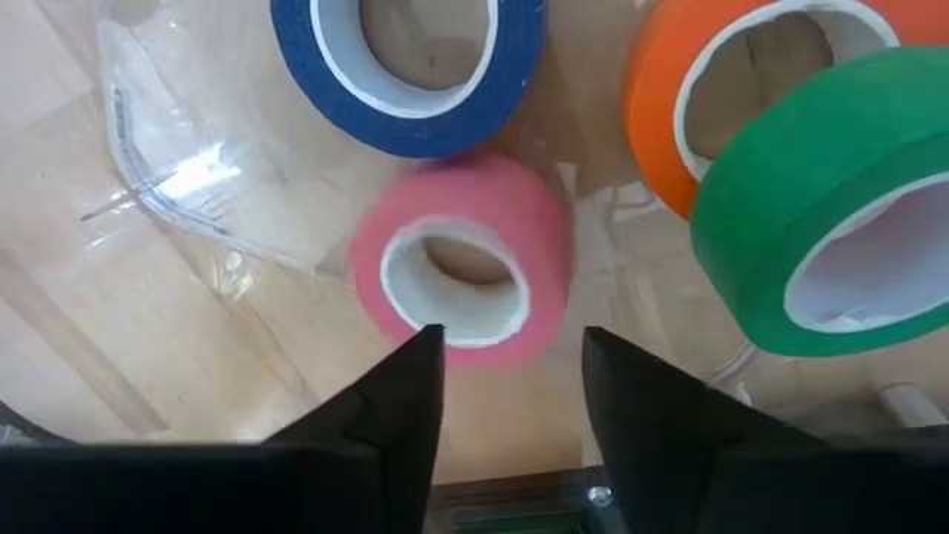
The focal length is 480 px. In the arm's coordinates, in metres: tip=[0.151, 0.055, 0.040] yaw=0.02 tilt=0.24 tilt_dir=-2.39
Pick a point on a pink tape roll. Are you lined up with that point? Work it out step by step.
Pink tape roll: at (476, 200)
Spot straight below the gripper: (529, 280)
Error right in the image ≈ -0.016 m
Error up in the image ≈ 0.021 m
Image right, in the arm's axes = (cos(yaw), sin(yaw)) = (cos(0.02), sin(0.02)) = (1.000, 0.020)
Image up, in the arm's axes = (-sin(yaw), cos(yaw)) = (-0.020, 1.000)
Move = error right × image right + error up × image up = -0.016 × (1.000, 0.020) + 0.021 × (-0.020, 1.000) = (-0.016, 0.021) m
Goal = tip + move = (0.151, 0.055) + (-0.016, 0.021) = (0.135, 0.076) m
Distance to move = √((-0.016)² + 0.021²) = 0.026 m
Lined up (within 0.02 m)? 0.026 ≥ 0.02, so no
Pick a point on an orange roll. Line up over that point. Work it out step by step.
Orange roll: at (868, 27)
Spot straight below the gripper: (529, 280)
Error right in the image ≈ 0.060 m
Error up in the image ≈ 0.065 m
Image right, in the arm's axes = (cos(yaw), sin(yaw)) = (cos(0.02), sin(0.02)) = (1.000, 0.020)
Image up, in the arm's axes = (-sin(yaw), cos(yaw)) = (-0.020, 1.000)
Move = error right × image right + error up × image up = 0.060 × (1.000, 0.020) + 0.065 × (-0.020, 1.000) = (0.059, 0.066) m
Goal = tip + move = (0.151, 0.055) + (0.059, 0.066) = (0.210, 0.121) m
Distance to move = √(0.059² + 0.066²) = 0.089 m
Lined up already (within 0.02 m)? 0.089 ≥ 0.02, so no
